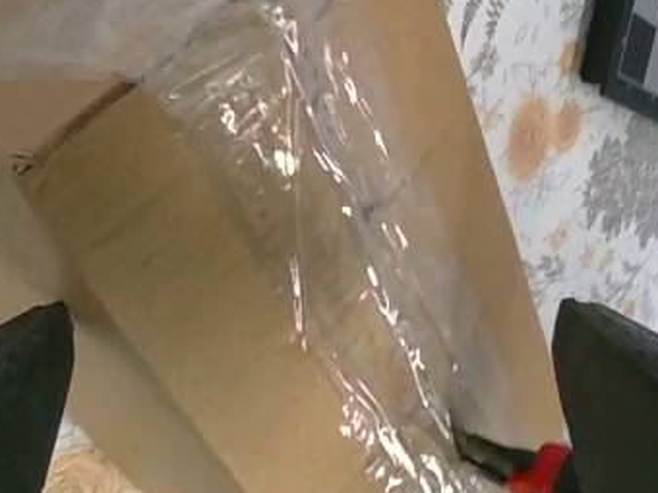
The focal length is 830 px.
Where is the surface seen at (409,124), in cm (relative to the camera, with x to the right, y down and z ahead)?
(1.6, -2.5, 17.0)

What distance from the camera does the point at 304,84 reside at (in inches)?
5.65

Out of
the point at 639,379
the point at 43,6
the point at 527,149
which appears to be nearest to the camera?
the point at 639,379

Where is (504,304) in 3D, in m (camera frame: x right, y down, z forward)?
(0.045, 0.015, 0.214)

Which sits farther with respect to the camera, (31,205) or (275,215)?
(275,215)

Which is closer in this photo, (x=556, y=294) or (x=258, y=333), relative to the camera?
(x=258, y=333)

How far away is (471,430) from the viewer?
8.23 inches

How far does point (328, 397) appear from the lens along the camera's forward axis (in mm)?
167

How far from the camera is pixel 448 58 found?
175 mm

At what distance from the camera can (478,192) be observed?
19.5 centimetres

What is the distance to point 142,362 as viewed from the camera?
5.50 inches

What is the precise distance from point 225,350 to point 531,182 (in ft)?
1.111

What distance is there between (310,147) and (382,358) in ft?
0.174

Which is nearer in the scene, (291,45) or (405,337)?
(291,45)

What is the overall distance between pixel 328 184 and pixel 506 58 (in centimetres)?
28.4

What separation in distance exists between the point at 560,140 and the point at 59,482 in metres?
0.324

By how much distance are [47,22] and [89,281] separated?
5.8cm

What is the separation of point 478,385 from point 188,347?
9.3 cm

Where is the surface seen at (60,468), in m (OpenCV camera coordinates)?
(-0.087, 0.072, 0.273)

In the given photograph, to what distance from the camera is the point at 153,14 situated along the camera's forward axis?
0.448ft

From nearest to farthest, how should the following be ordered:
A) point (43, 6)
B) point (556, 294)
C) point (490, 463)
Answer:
point (43, 6), point (490, 463), point (556, 294)

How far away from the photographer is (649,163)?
0.567 m

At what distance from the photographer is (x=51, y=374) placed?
0.443ft
